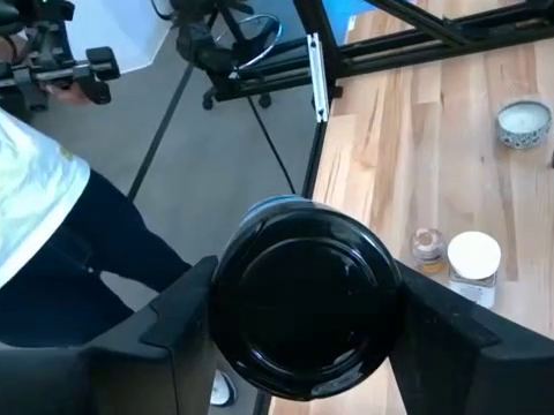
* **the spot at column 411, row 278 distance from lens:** 9.0 centimeters
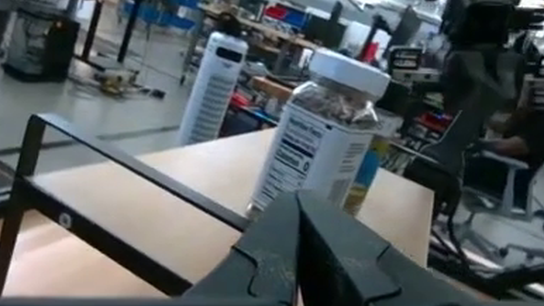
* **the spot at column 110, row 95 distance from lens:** 394.7 centimeters
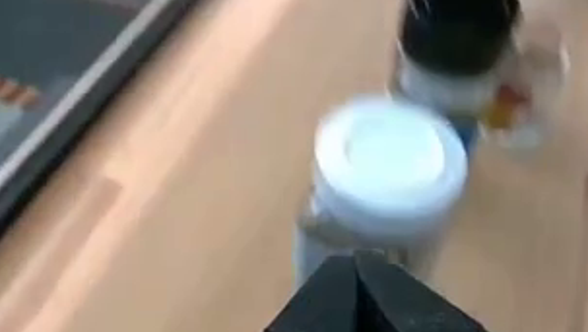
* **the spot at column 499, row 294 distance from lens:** 27.6 centimeters
